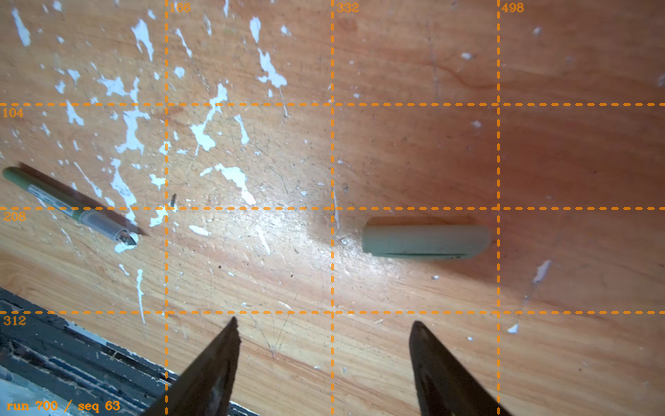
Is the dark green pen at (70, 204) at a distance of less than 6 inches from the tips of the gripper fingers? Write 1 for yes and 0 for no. 0
